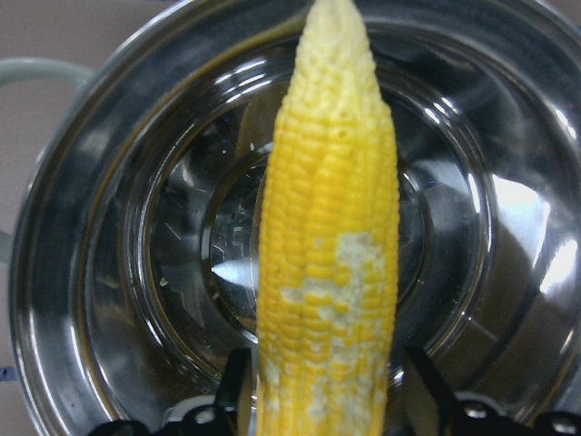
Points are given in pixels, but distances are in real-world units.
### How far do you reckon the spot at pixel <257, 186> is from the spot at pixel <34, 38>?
They're about 15.4 cm apart.

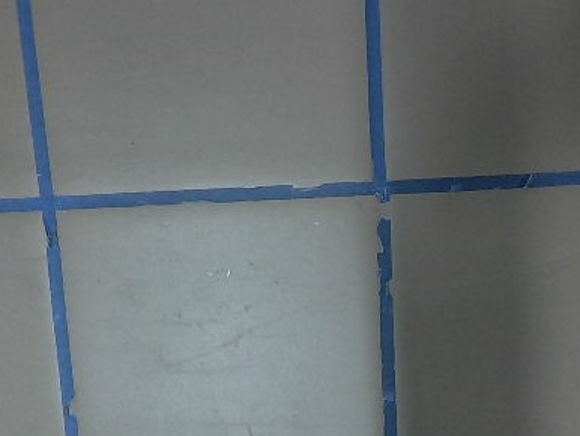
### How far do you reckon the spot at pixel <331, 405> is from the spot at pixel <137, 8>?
They're about 31.9 cm apart.

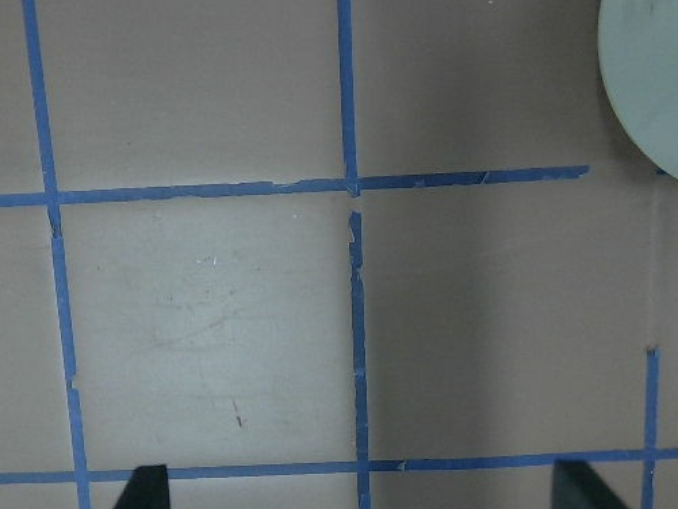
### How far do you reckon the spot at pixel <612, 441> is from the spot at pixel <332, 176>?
They're about 32.7 cm apart.

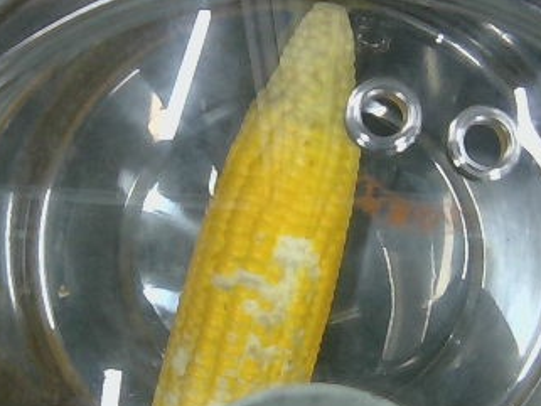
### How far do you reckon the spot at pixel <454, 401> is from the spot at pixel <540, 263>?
They're about 7.4 cm apart.

